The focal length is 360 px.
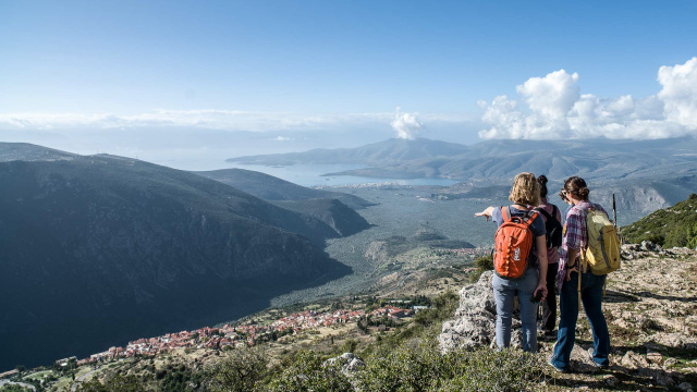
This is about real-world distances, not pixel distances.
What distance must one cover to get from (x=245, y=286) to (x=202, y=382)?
57.9 metres

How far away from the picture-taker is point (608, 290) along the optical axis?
8727mm

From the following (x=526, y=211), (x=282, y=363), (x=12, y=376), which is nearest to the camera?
(x=526, y=211)

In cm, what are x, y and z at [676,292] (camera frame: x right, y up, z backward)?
(778, -228, -848)

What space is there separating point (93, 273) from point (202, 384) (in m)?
60.1

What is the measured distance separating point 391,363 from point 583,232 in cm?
291

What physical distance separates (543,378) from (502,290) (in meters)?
1.23

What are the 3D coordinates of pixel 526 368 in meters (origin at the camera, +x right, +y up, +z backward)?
(1.86, -1.81, -3.75)

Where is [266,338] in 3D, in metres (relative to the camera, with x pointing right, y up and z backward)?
(-7.22, -12.48, -31.45)

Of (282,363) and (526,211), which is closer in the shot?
(526,211)

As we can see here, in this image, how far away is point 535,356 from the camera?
13.4 ft

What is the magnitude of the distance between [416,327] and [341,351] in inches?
176

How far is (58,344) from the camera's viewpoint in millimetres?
51344

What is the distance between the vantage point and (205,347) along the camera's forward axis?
106 ft

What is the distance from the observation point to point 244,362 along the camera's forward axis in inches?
685

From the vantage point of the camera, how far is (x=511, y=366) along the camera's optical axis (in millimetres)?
3750

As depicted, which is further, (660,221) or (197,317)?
(197,317)

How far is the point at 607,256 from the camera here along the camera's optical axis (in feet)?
13.2

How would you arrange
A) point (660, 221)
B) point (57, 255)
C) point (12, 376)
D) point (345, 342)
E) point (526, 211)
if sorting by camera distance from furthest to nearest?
point (57, 255) → point (12, 376) → point (660, 221) → point (345, 342) → point (526, 211)

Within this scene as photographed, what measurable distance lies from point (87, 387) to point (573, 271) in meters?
22.4

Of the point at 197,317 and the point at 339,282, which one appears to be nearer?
the point at 197,317

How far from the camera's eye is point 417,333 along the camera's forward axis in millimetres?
12867

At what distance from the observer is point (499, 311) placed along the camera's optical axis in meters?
4.43
